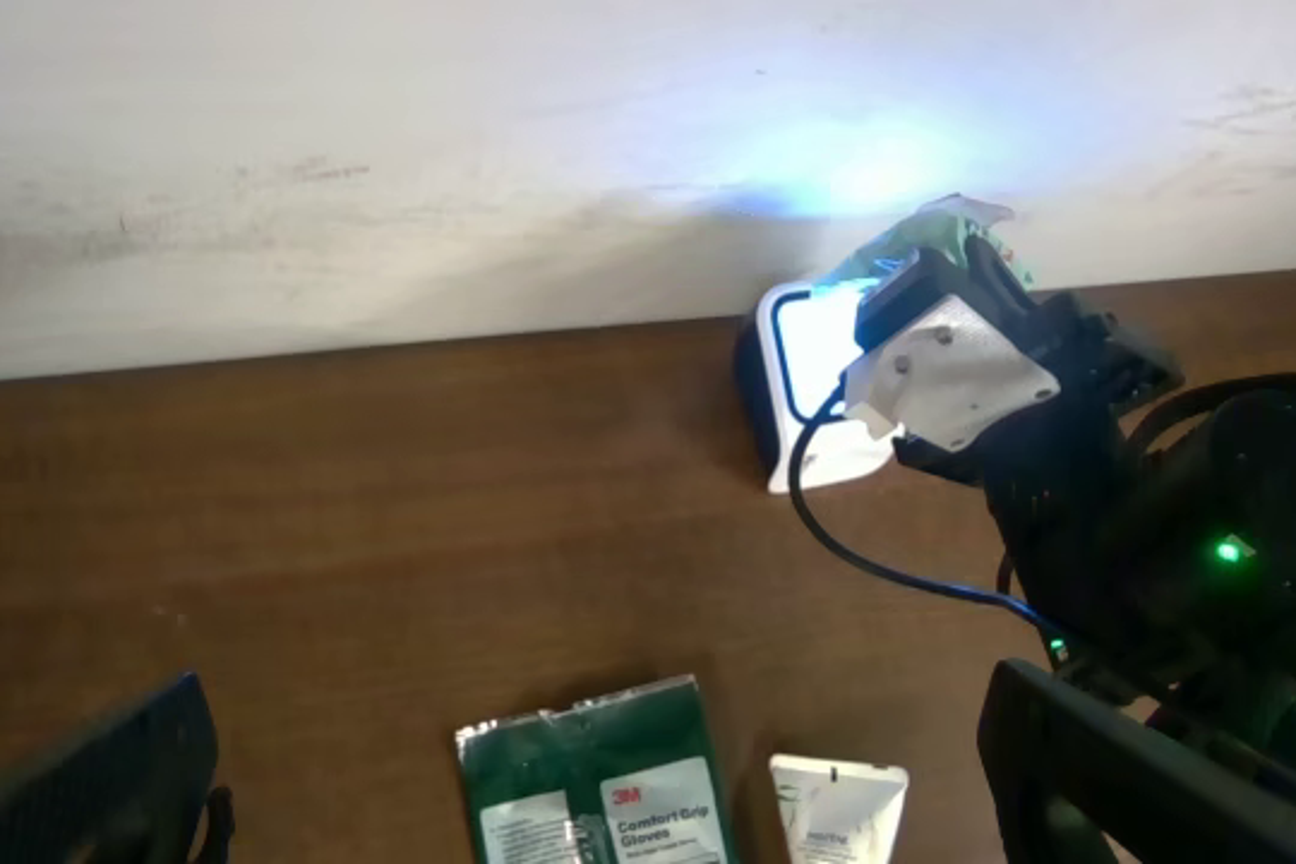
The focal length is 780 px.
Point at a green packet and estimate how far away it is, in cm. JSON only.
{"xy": [591, 778], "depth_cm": 43.6}
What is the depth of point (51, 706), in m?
0.432
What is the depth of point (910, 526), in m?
0.543
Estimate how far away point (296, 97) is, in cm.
34.1
